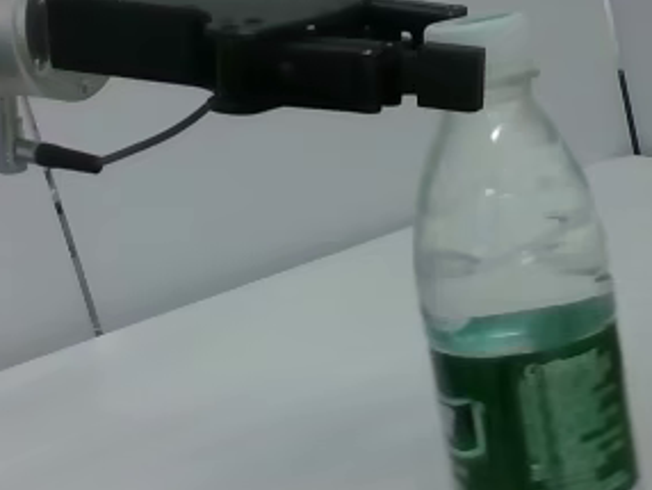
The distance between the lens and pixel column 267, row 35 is 38 cm.
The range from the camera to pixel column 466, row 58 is 38 cm.
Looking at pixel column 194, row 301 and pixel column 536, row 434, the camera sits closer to pixel column 536, row 434.
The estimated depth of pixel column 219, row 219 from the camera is 89 cm.
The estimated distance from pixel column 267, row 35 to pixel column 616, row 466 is 16 cm.
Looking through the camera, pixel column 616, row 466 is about 40 cm away.
